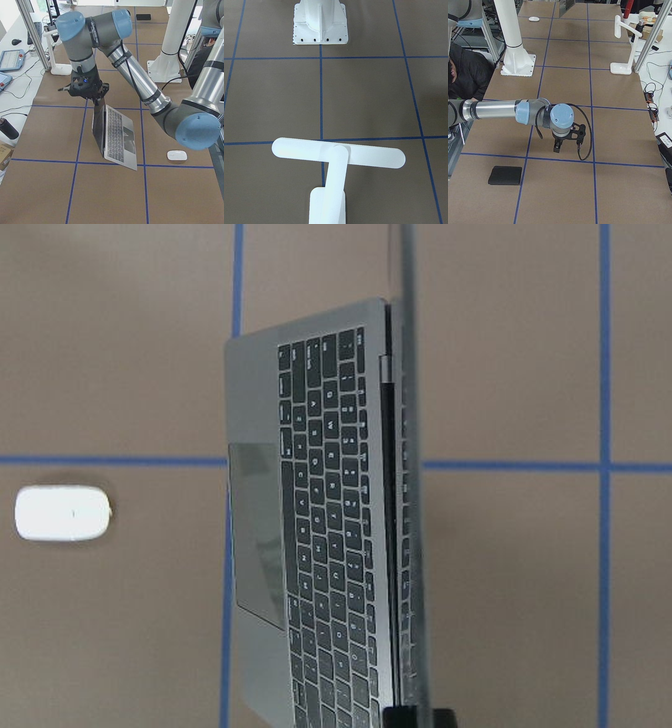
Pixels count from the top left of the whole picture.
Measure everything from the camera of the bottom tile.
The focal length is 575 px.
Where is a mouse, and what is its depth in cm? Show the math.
Pixel: (64, 513)
Edge pixels: (64, 485), (64, 542)
Apparent size = 542 - 485 = 57 px
Actual size ~ 6.5 cm
Depth = focal length * actual size / apparent size = 575 * 6.5 / 57 = 65.6 cm
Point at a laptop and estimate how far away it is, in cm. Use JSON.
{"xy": [316, 518], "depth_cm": 30.5}
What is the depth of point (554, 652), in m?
0.581
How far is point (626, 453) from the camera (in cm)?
58.1
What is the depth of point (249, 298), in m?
0.649
